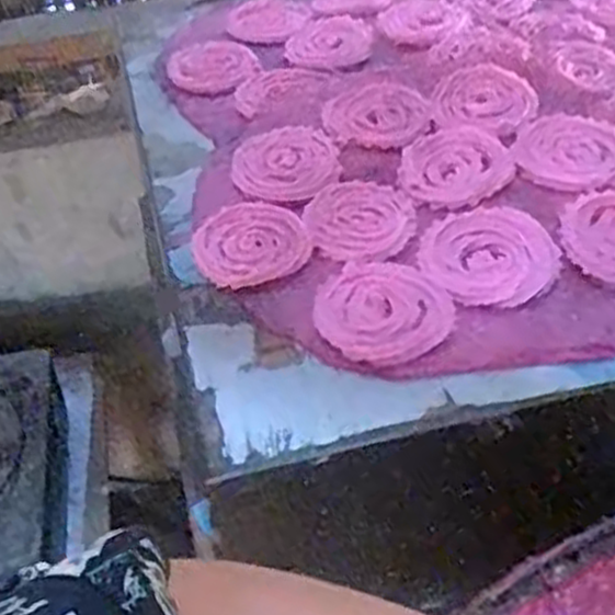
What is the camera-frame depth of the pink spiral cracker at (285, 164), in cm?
67.1
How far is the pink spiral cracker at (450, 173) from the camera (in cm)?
65.2
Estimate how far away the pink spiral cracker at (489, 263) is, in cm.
57.7
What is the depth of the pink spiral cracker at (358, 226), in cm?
61.7
